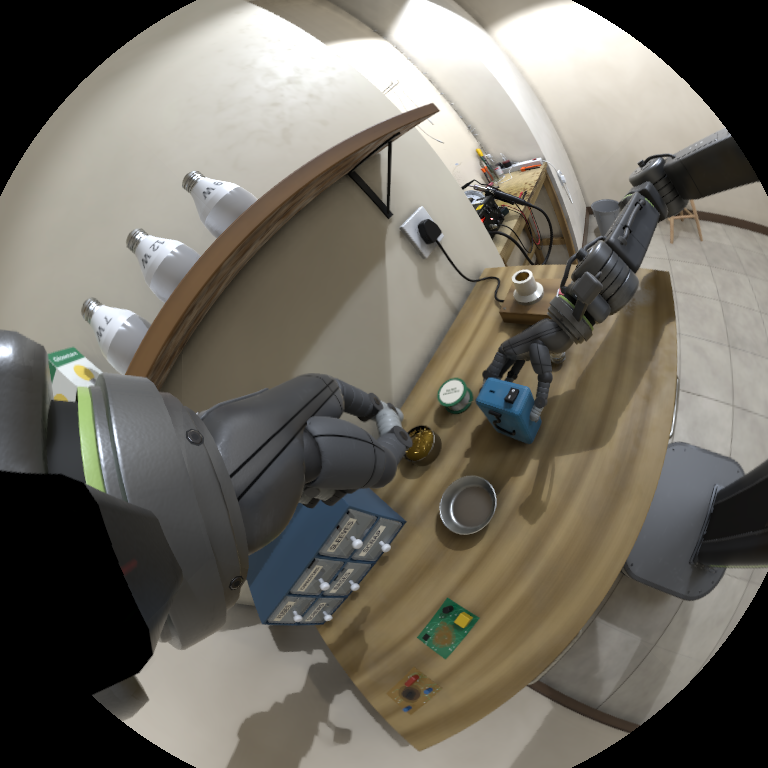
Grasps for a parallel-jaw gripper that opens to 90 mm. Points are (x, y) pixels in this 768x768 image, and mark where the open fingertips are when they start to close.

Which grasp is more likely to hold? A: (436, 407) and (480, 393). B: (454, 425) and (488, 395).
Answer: A

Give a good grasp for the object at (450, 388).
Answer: [[441, 413], [473, 384]]

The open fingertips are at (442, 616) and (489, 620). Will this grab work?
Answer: No

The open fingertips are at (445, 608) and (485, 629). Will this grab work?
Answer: No

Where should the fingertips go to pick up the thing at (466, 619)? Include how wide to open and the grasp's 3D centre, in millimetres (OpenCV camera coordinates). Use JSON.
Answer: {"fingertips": [[455, 637], [475, 600]], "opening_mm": 61, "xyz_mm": [101, 292, 213]}

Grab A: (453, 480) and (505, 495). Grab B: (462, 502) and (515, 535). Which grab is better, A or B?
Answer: A

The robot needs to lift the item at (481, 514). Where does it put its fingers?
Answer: [[453, 534], [500, 487]]

